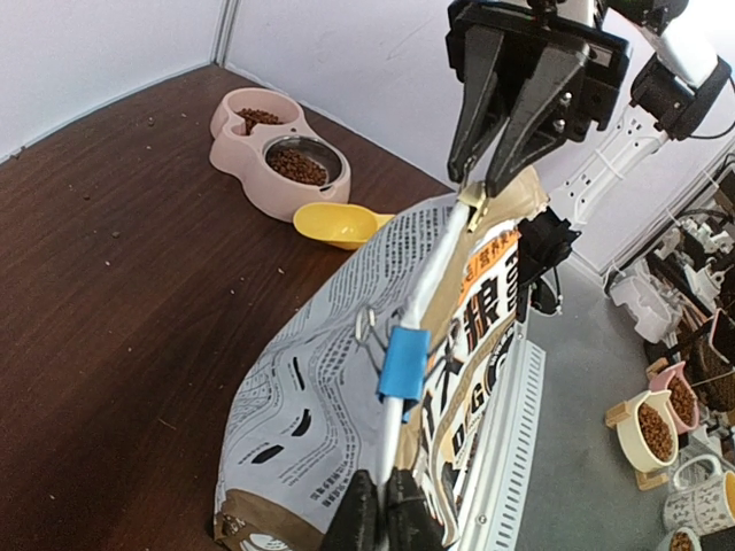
The camera is separated from the surface at (596, 311) by sixty-seven centimetres.
Of the surface at (442, 51) and the surface at (230, 208), the one with the larger depth is the surface at (442, 51).
Of the surface at (649, 304) and the surface at (207, 474), the one nearer the lens is the surface at (207, 474).
Checking the surface at (528, 161) against the surface at (454, 98), the farther from the camera turns out to be the surface at (454, 98).
Between the surface at (454, 98) and the surface at (649, 304), the distance is fifty-seven centimetres.
